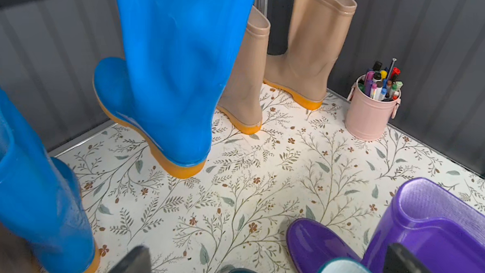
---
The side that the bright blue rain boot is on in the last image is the left.
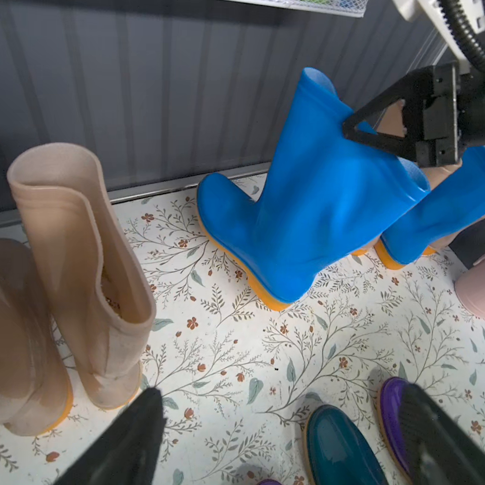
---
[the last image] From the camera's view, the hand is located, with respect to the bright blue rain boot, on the left.
